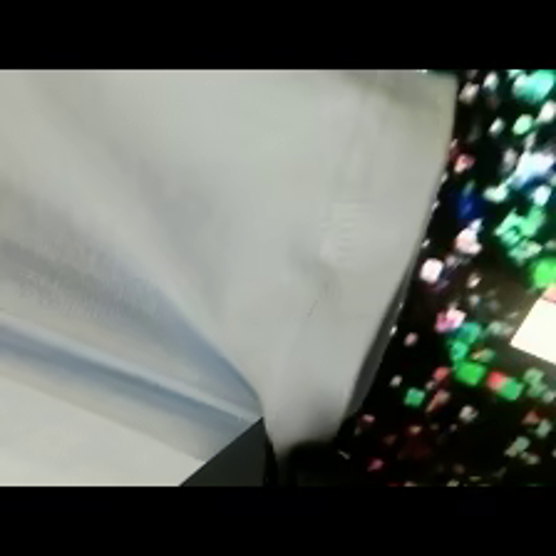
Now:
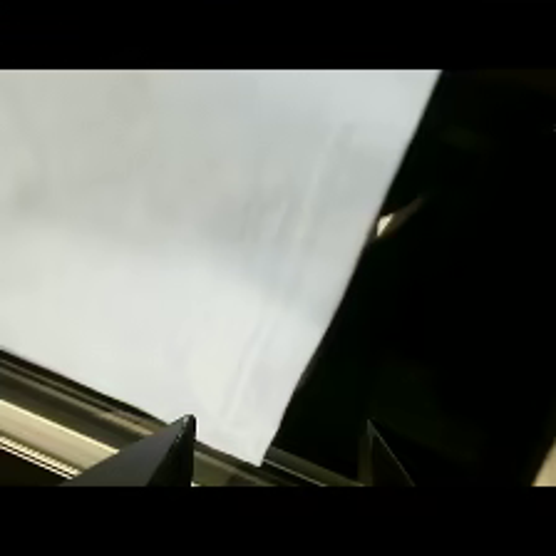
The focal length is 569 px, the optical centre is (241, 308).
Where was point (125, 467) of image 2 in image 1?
on the gripper
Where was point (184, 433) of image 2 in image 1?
on the gripper
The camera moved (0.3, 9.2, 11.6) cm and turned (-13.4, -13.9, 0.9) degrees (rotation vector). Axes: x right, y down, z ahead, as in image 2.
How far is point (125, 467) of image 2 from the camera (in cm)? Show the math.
In image 1: it moves with the camera, so can't triangulate
Depth ≈ 12.2 cm
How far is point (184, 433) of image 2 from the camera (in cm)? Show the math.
In image 1: it moves with the camera, so can't triangulate
Depth ≈ 15.4 cm
